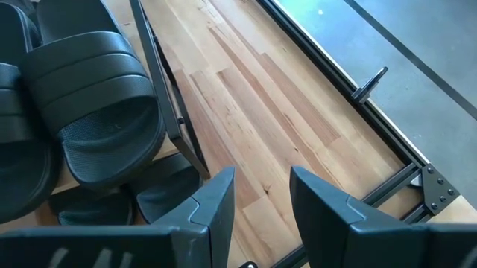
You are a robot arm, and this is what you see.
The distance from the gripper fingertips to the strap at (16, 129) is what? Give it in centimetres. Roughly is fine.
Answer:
22
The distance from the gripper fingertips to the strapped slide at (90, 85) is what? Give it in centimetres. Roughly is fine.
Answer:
18
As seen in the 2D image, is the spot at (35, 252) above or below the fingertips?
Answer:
below
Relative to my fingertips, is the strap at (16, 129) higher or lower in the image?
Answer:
higher
